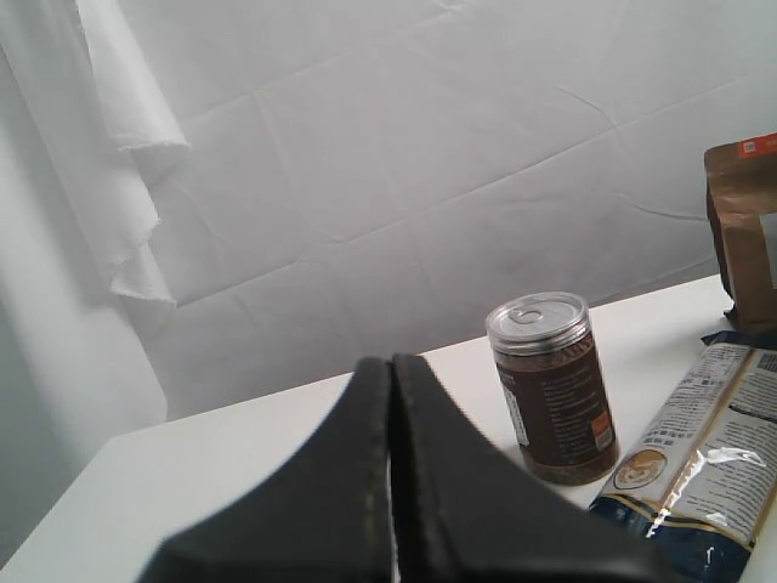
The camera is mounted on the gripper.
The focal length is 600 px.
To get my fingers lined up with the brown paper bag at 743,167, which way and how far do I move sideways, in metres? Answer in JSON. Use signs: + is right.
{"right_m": 0.213}
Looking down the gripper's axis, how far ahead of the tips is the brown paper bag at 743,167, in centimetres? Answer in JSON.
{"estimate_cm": 25.9}
